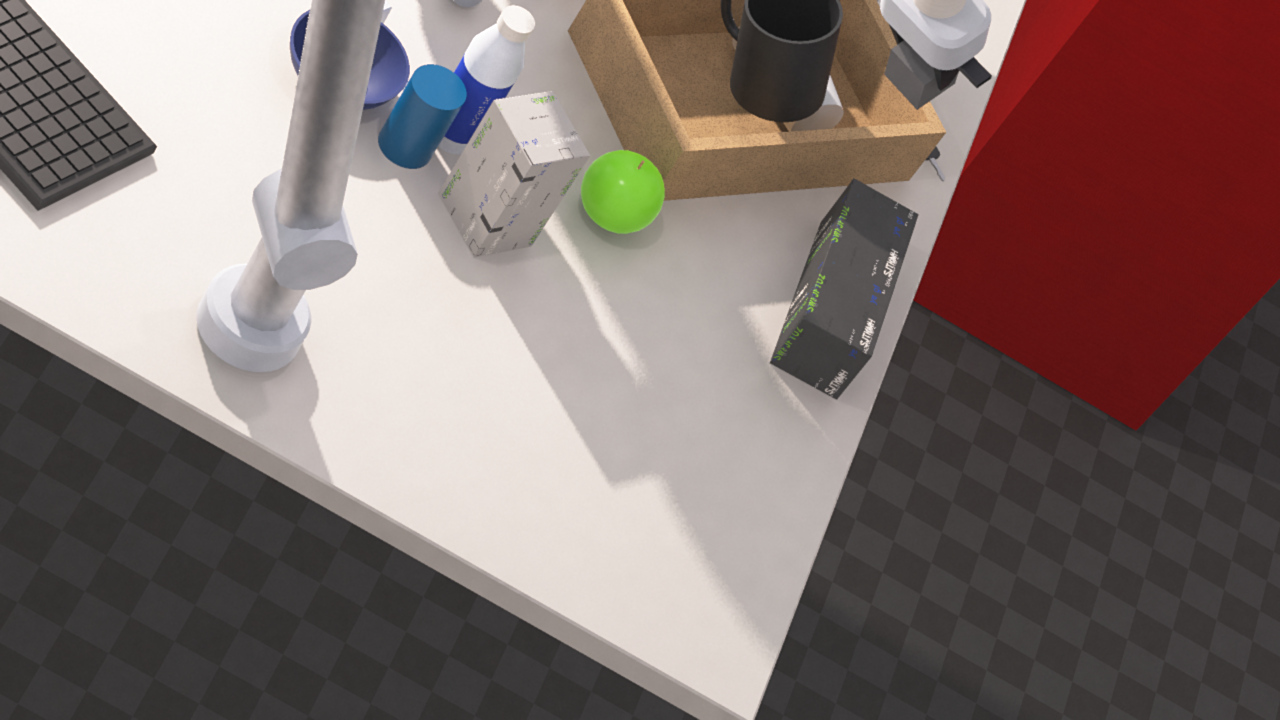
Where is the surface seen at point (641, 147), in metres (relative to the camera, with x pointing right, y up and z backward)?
(0.001, 0.192, -2.899)

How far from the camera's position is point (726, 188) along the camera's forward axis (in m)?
2.933

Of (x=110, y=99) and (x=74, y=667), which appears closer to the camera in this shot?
(x=110, y=99)

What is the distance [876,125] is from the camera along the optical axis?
3074mm

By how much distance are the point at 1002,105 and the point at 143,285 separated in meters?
1.825

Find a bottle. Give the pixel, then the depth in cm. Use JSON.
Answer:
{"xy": [488, 73], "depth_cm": 275.1}

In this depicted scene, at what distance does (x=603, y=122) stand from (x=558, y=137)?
0.232 meters

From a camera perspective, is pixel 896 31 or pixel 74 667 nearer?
pixel 896 31

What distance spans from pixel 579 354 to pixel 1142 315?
65.43 inches

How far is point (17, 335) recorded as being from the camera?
370.4cm

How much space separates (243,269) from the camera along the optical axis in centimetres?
260.7

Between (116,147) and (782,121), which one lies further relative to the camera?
(782,121)

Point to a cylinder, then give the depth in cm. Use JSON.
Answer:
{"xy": [422, 116], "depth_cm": 274.6}

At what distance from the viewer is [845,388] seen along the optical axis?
283.8 cm

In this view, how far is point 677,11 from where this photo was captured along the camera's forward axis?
3004mm

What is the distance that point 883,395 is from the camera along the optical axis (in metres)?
4.236

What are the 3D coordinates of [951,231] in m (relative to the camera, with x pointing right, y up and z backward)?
(0.414, 0.171, -4.256)

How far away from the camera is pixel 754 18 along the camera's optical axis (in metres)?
2.933

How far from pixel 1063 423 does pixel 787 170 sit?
149.0cm
